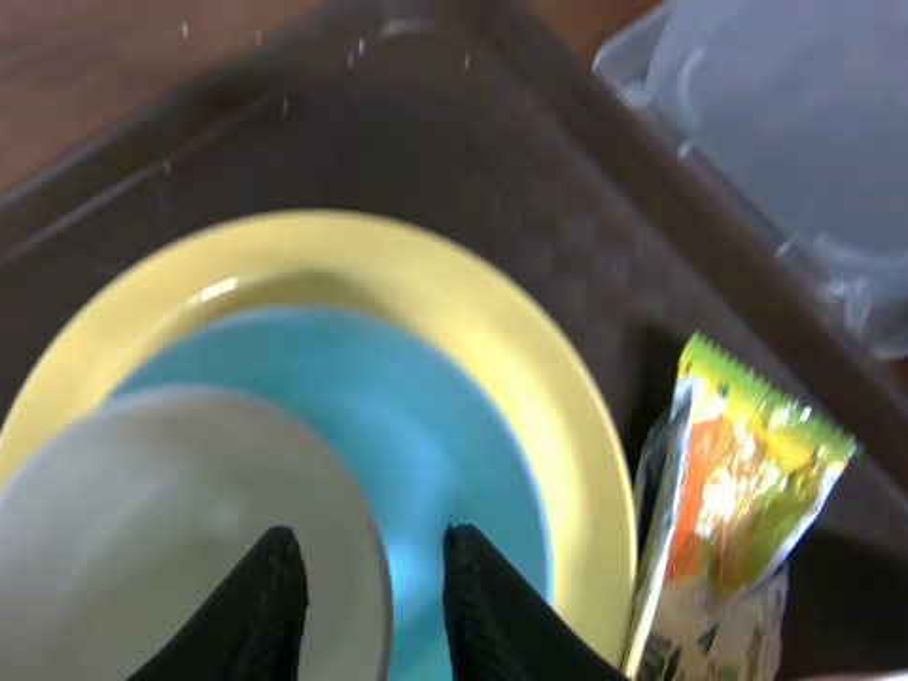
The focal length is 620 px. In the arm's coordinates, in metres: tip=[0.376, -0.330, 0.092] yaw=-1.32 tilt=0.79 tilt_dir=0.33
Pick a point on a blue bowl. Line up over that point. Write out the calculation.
Blue bowl: pixel (390, 403)
Where the gripper would land: (381, 554)
Error right in the picture ≈ 0.003 m
Error up in the picture ≈ 0.037 m
Picture right, in the arm's axes = (cos(yaw), sin(yaw)) = (cos(-1.32), sin(-1.32)) = (0.248, -0.969)
Picture up, in the arm's axes = (-sin(yaw), cos(yaw)) = (0.969, 0.248)
Move = error right × picture right + error up × picture up = 0.003 × (0.248, -0.969) + 0.037 × (0.969, 0.248) = (0.037, 0.006) m
Goal = tip + move = (0.376, -0.330) + (0.037, 0.006) = (0.413, -0.324) m
Distance to move = √(0.037² + 0.006²) = 0.037 m
Lined up already (within 0.02 m)? 0.037 ≥ 0.02, so no
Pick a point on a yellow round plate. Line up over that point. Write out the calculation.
Yellow round plate: pixel (349, 261)
Where the gripper would land: (381, 554)
Error right in the picture ≈ -0.010 m
Error up in the picture ≈ 0.088 m
Picture right, in the arm's axes = (cos(yaw), sin(yaw)) = (cos(-1.32), sin(-1.32)) = (0.248, -0.969)
Picture up, in the arm's axes = (-sin(yaw), cos(yaw)) = (0.969, 0.248)
Move = error right × picture right + error up × picture up = -0.010 × (0.248, -0.969) + 0.088 × (0.969, 0.248) = (0.083, 0.032) m
Goal = tip + move = (0.376, -0.330) + (0.083, 0.032) = (0.459, -0.298) m
Distance to move = √(0.083² + 0.032²) = 0.089 m
Lined up already (within 0.02 m)? 0.089 ≥ 0.02, so no
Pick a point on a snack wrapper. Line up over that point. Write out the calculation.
Snack wrapper: pixel (744, 460)
Where the gripper would land: (381, 554)
Error right in the picture ≈ 0.102 m
Error up in the picture ≈ 0.026 m
Picture right, in the arm's axes = (cos(yaw), sin(yaw)) = (cos(-1.32), sin(-1.32)) = (0.248, -0.969)
Picture up, in the arm's axes = (-sin(yaw), cos(yaw)) = (0.969, 0.248)
Move = error right × picture right + error up × picture up = 0.102 × (0.248, -0.969) + 0.026 × (0.969, 0.248) = (0.050, -0.092) m
Goal = tip + move = (0.376, -0.330) + (0.050, -0.092) = (0.426, -0.422) m
Distance to move = √(0.050² + (-0.092)²) = 0.105 m
Lined up already (within 0.02 m)? 0.105 ≥ 0.02, so no
